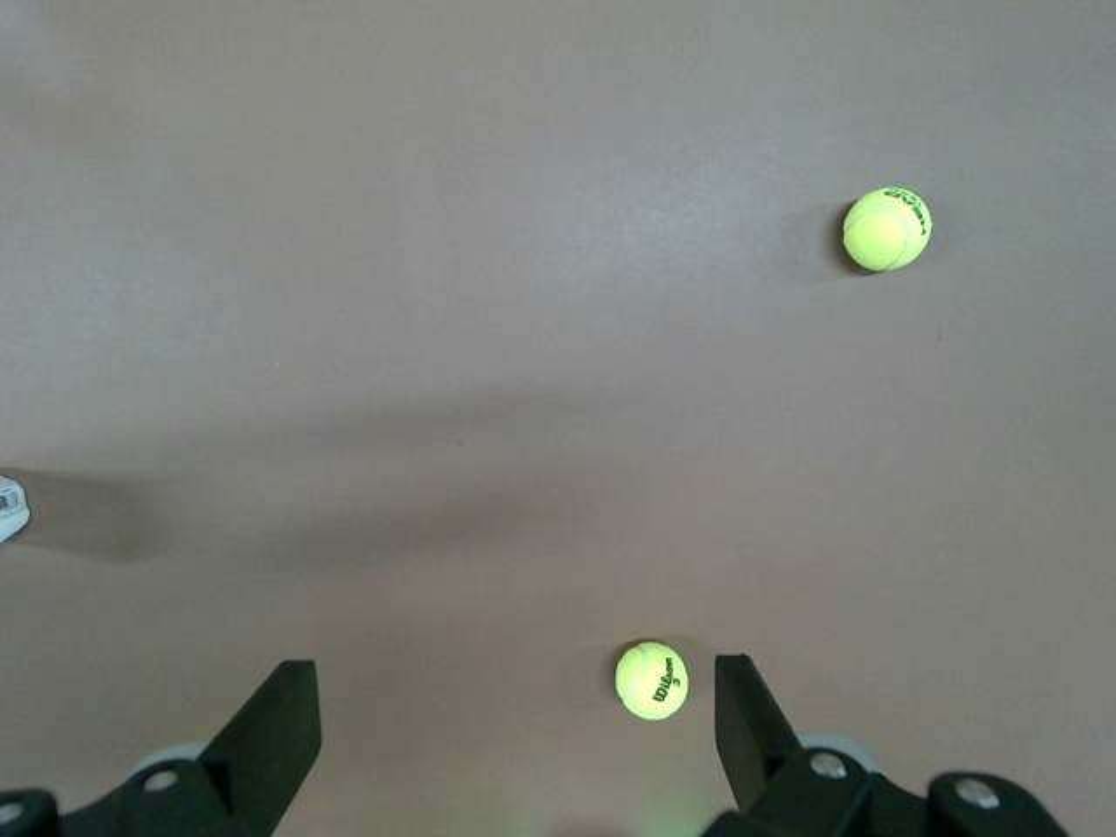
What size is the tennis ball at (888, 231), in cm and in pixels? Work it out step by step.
Physical size ≈ 6.6 cm
Edges: (888, 187), (888, 269)
Size in pixels = 269 - 187 = 82 px
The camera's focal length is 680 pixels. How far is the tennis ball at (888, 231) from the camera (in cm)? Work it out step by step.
Depth = focal length × physical size / size in pixels = 680 × 6.6 / 82 = 54.7 cm
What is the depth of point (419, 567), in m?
0.66
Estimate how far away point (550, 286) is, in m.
0.61
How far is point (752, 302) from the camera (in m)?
0.61
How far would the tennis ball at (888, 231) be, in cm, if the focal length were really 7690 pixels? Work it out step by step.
Depth = focal length × physical size / size in pixels = 7690 × 6.6 / 82 = 619.0 cm
